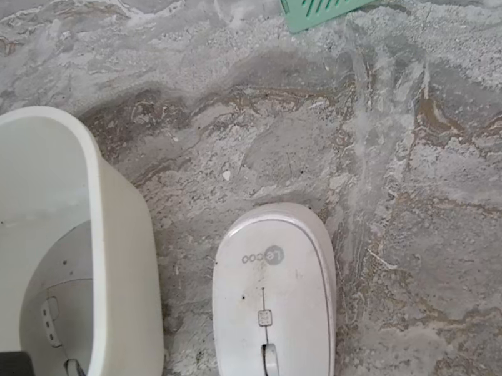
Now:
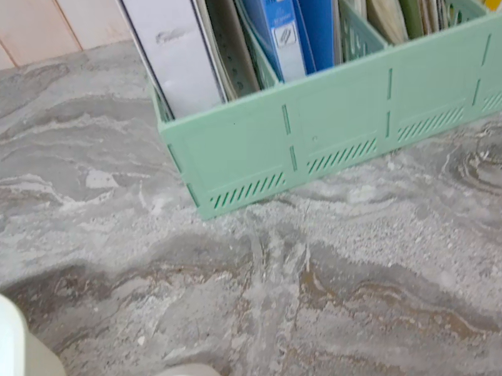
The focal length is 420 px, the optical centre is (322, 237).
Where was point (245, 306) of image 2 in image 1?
[346, 140]
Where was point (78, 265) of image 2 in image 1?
[153, 89]
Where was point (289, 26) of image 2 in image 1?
out of view
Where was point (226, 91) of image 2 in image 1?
out of view
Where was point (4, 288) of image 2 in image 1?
[79, 113]
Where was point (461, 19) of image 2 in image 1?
out of view
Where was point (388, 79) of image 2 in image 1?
out of view
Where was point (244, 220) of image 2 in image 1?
[343, 32]
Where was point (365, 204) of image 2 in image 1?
out of view
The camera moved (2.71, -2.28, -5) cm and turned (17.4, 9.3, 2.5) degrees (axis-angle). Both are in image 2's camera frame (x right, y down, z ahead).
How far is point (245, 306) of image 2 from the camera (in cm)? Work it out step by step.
Same point in image 1: (346, 140)
Lens distortion: small, but non-square pixels can throw off triangulation
Estimated depth ≈ 29.5 cm
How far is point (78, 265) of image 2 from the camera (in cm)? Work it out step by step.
Same point in image 1: (153, 89)
Lens distortion: small, but non-square pixels can throw off triangulation
Estimated depth ≈ 32.8 cm
